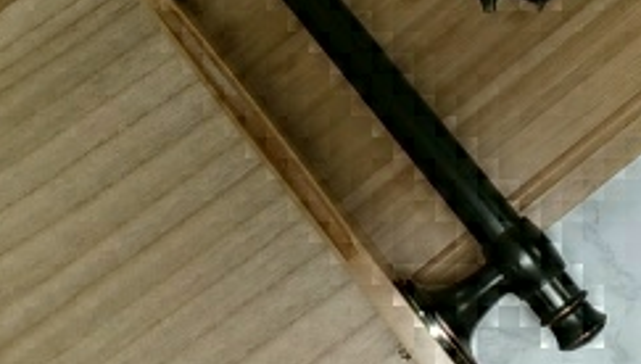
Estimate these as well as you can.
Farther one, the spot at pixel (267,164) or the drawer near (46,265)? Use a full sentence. Of the two, the spot at pixel (267,164) and the drawer near (46,265), the farther is the drawer near (46,265).
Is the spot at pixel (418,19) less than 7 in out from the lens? no
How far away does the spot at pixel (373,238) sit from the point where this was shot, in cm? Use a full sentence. The estimated depth of the spot at pixel (373,238) from the camera is 42.6 cm.
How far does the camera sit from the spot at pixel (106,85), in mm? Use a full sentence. The spot at pixel (106,85) lies at roughly 454 mm from the camera.
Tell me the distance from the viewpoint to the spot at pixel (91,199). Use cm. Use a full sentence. The spot at pixel (91,199) has a depth from the camera of 45.0 cm.
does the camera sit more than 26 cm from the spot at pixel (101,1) yes
